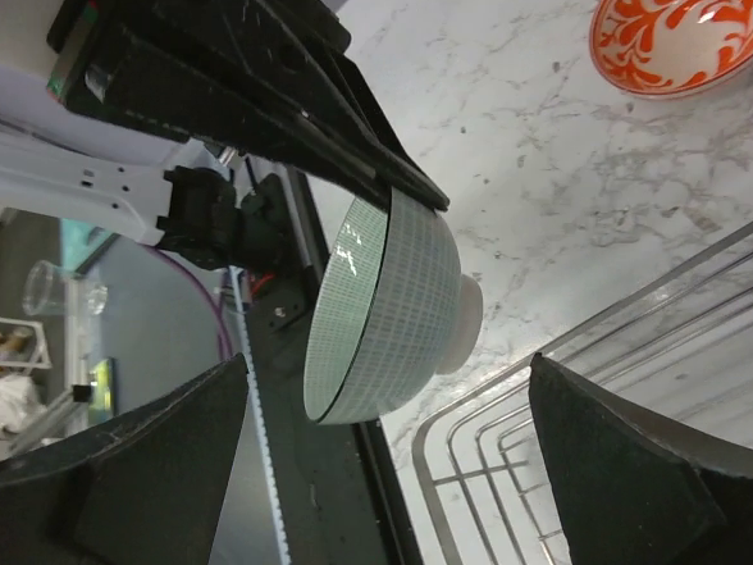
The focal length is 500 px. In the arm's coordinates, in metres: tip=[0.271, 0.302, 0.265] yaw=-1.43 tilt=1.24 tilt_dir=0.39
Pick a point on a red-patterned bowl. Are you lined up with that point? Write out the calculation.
Red-patterned bowl: pixel (658, 44)
Where the gripper would land if lowered straight down: (598, 416)
Gap right in the picture ≈ 0.079 m
Gap up in the picture ≈ 0.255 m
Picture right, in the arm's axes = (cos(yaw), sin(yaw)) = (cos(-1.43), sin(-1.43)) = (0.140, -0.990)
Picture up, in the arm's axes = (-sin(yaw), cos(yaw)) = (0.990, 0.140)
Move = gap right · picture right + gap up · picture up = 0.079 · (0.140, -0.990) + 0.255 · (0.990, 0.140) = (0.264, -0.043) m
New position = tip + move = (0.271, 0.302) + (0.264, -0.043) = (0.535, 0.259) m
Length of the move = √(0.264² + (-0.043)²) = 0.267 m
Lined up (within 0.02 m)? 0.267 ≥ 0.02, so no
